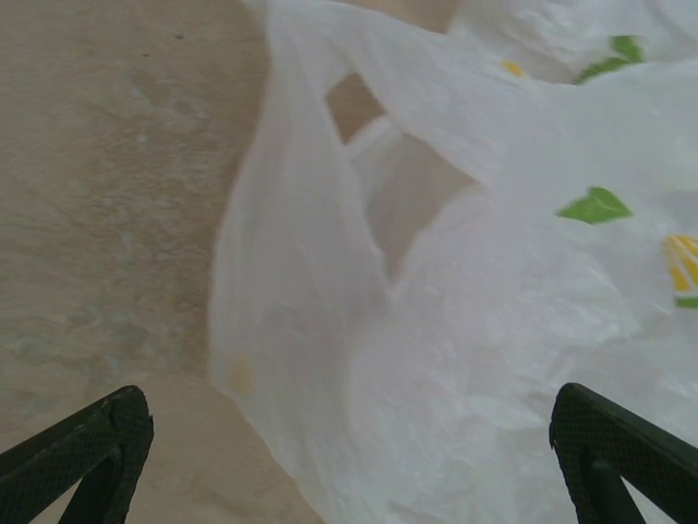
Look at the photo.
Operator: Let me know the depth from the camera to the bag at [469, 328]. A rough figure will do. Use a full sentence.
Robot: The camera is separated from the bag at [469, 328] by 8 inches.
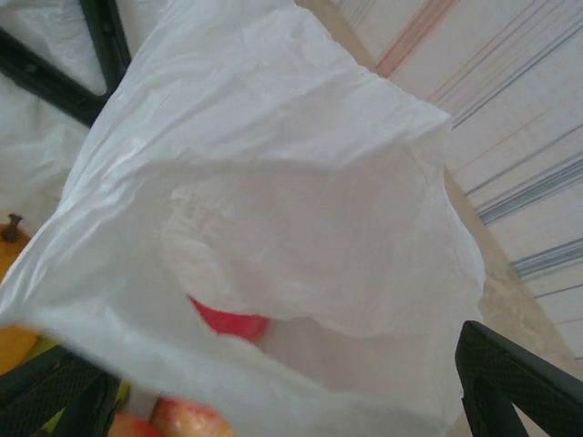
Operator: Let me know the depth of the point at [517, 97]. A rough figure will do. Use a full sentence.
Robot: The camera is separated from the point at [517, 97] by 17 inches.
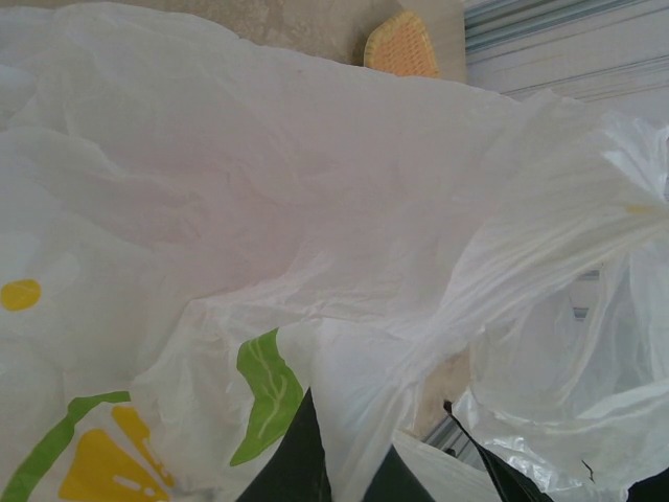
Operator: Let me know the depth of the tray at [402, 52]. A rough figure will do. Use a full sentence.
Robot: The camera is separated from the tray at [402, 52] by 20 inches.
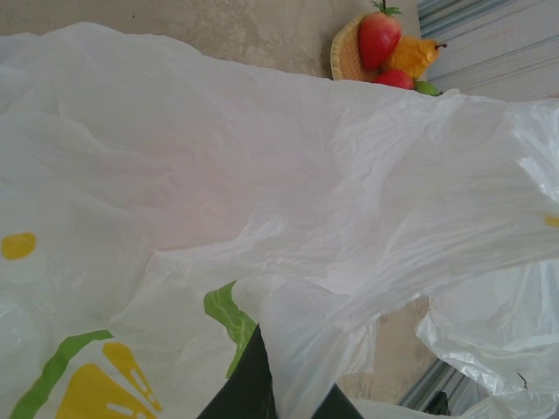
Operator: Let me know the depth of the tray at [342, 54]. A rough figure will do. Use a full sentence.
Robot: The camera is separated from the tray at [342, 54] by 17 inches.
